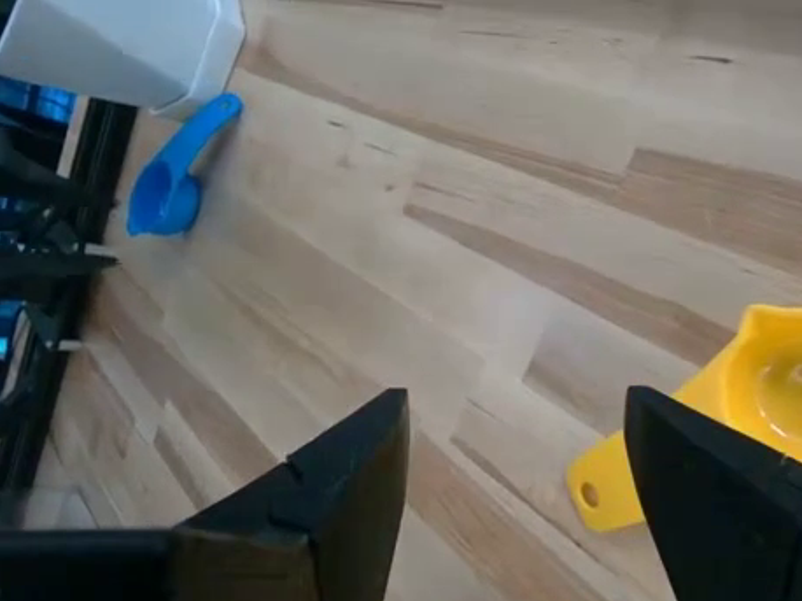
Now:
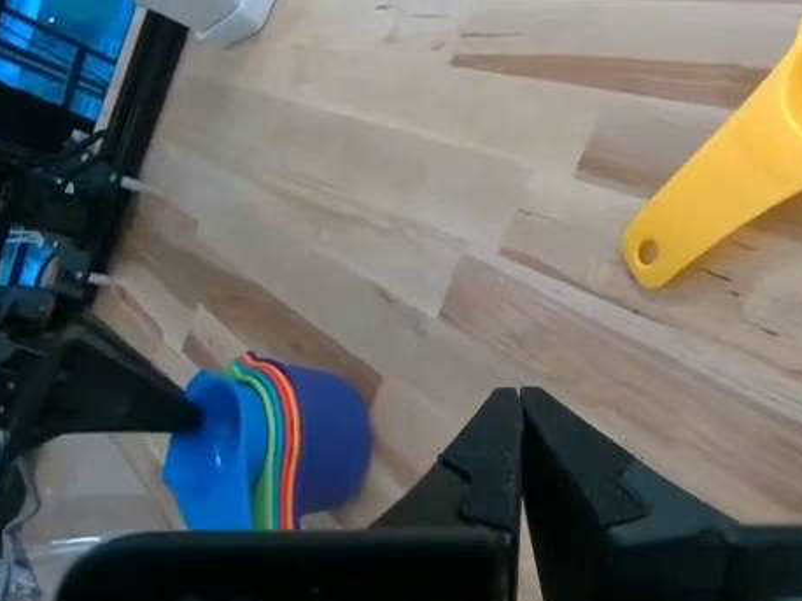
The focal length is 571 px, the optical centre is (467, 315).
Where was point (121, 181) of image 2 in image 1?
[85, 248]
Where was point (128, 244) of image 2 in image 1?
[97, 312]
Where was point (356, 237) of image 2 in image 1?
[314, 377]
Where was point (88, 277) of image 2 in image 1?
[58, 345]
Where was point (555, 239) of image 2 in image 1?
[504, 442]
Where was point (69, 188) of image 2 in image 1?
[31, 252]
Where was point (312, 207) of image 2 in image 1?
[272, 330]
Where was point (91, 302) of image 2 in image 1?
[64, 367]
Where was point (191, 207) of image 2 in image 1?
[156, 292]
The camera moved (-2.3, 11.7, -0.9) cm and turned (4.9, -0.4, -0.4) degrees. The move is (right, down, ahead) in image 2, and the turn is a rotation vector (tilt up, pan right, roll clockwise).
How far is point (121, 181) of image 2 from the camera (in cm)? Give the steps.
In image 1: (85, 248)
Lens distortion: small
With the camera's turn undone = (85, 248) rotated by (-4.9, 0.4, 0.4) degrees = (94, 295)
Shift in y = 295 − 181 = 114 px
Pixels from centre = 295 − 315 = -20 px
Depth = (focal length × move down − pixels from centre × move ahead) ÷ shift = (571 × 11.7 − (-20) × (-0.9)) ÷ 114 = (6680.7 − 18) ÷ 114 = 6662.7 ÷ 114 = 58.4 cm
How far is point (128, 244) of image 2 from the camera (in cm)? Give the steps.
In image 1: (97, 312)
Lens distortion: small
With the camera's turn undone = (97, 312) rotated by (-4.9, 0.4, 0.4) degrees = (101, 358)
Shift in y = 358 − 244 = 114 px
Pixels from centre = 358 − 315 = 43 px
Depth = (focal length × move down − pixels from centre × move ahead) ÷ shift = (571 × 11.7 − 43 × (-0.9)) ÷ 114 = (6680.7 − (-38.7)) ÷ 114 = 6719.4 ÷ 114 = 58.9 cm
